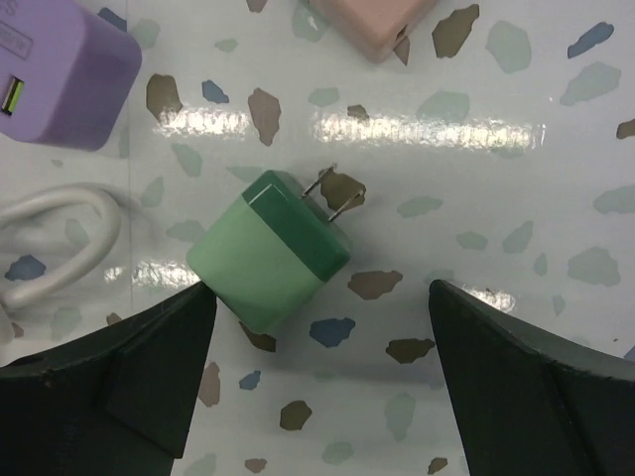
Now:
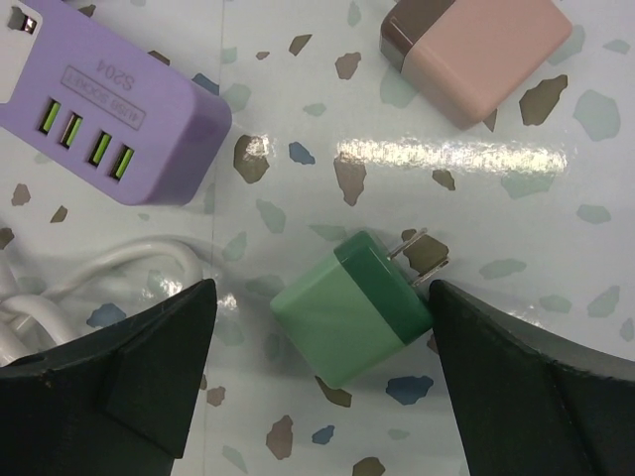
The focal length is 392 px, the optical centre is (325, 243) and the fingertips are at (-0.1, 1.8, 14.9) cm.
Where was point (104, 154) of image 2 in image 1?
out of view
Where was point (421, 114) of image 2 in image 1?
[334, 48]
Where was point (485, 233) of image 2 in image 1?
[401, 170]
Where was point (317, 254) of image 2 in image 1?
[233, 196]
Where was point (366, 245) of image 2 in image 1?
[272, 185]
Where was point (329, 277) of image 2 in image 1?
[240, 220]
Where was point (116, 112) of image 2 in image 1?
[2, 40]
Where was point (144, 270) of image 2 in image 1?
[61, 219]
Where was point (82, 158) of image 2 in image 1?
out of view
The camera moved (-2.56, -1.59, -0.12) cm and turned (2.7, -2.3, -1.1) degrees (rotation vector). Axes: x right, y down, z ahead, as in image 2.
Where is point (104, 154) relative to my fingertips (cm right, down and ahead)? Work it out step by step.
In image 1: out of view, so can't triangulate
Estimated depth ≈ 13.2 cm
Right of the camera = (x − centre x) × depth / focal length = (104 − 325) × 13.2 / 392 = -7.4 cm
Down from the camera = (y − centre y) × depth / focal length = (154 − 243) × 13.2 / 392 = -3.0 cm
Offset = (right, down, depth) − fingertips = (-7.4, -3.0, 13.2) − (-0.1, 1.8, 14.9) = (-7.3, -4.8, -1.7) cm
Between the fingers? no
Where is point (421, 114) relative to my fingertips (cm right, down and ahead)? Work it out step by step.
In image 1: (334, 48)
Lens distortion: small
Without the rotation = (334, 48) rotated by (-2.7, 2.3, 1.1) degrees = (353, 71)
Parallax in x = 353 − 421 = -68 px
Pixels from centre = 353 − 325 = 28 px
Depth = (focal length × move right − pixels from centre × move ahead) / parallax = (392 × (-2.56) − 28 × (-0.12)) / (-68) = (-1003.52 − (-3.36)) / (-68) = -1000.16 / (-68) = 14.7 cm
Right of the camera = (x − centre x) × depth / focal length = (421 − 325) × 14.7 / 392 = 3.6 cm
Down from the camera = (y − centre y) × depth / focal length = (114 − 243) × 14.7 / 392 = -4.8 cm
Offset = (right, down, depth) − fingertips = (3.6, -4.8, 14.7) − (-0.1, 1.8, 14.9) = (3.7, -6.6, -0.2) cm
Between the fingers? no
